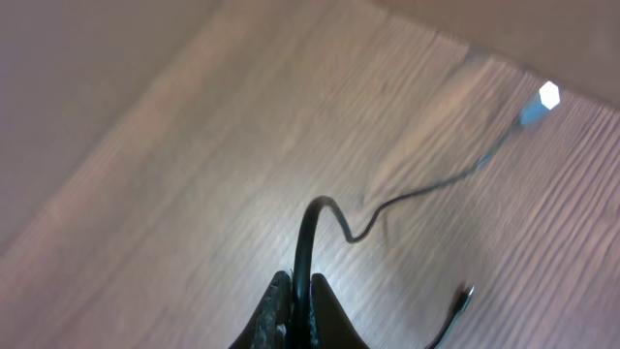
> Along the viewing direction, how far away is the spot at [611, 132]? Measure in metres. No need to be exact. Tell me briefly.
Roughly 0.35 m from the viewpoint.
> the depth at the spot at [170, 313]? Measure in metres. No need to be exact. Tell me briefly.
Estimated at 0.39 m.
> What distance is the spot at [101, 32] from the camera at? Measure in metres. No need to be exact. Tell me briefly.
0.40 m from the camera.
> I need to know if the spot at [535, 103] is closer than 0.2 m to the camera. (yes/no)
No
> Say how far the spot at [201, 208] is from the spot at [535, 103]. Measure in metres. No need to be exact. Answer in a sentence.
I'd say 0.44 m.
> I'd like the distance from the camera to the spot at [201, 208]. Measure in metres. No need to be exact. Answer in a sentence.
It's 0.42 m away.
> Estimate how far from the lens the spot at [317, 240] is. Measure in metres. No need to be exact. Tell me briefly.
0.38 m.
